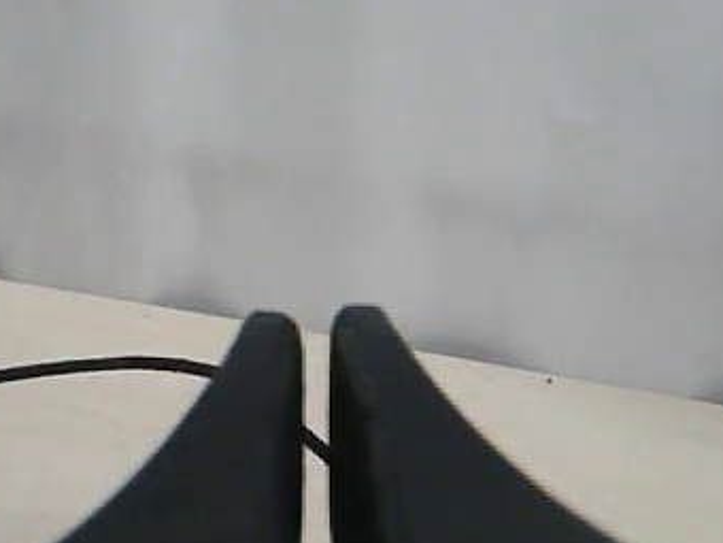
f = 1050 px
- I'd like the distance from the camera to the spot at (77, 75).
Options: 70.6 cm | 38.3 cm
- 70.6 cm
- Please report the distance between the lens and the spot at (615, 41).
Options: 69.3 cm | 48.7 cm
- 69.3 cm
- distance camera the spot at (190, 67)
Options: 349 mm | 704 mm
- 704 mm
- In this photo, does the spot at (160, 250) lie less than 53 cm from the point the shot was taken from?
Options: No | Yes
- No
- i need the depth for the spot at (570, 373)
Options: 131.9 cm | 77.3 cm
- 77.3 cm
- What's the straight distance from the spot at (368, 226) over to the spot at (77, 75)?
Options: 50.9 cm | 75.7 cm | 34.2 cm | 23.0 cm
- 23.0 cm
